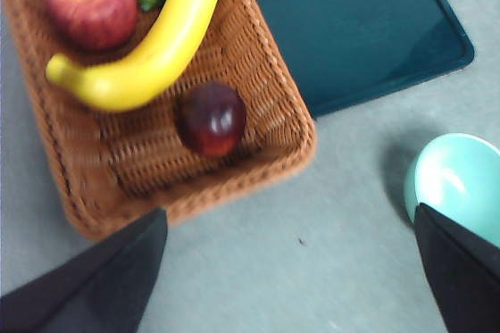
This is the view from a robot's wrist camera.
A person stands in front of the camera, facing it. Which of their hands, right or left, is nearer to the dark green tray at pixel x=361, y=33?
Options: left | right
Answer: left
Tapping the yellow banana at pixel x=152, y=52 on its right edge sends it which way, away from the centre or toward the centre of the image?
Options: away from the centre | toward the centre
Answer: away from the centre
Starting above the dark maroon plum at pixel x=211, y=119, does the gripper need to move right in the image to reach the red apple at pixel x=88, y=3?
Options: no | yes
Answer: no
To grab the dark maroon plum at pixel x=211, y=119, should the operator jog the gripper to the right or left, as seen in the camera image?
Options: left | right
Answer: left
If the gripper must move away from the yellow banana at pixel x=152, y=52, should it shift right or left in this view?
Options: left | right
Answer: right
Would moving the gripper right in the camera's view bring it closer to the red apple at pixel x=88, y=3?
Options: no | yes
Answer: no
